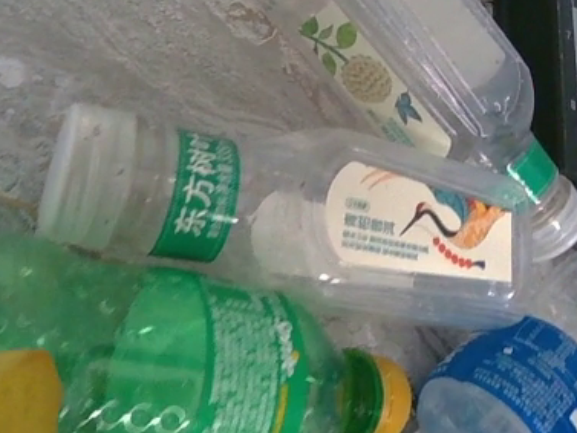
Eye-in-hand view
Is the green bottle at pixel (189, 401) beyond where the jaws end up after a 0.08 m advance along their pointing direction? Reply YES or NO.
NO
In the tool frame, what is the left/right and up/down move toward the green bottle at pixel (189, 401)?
left 3.9 cm, down 4.1 cm
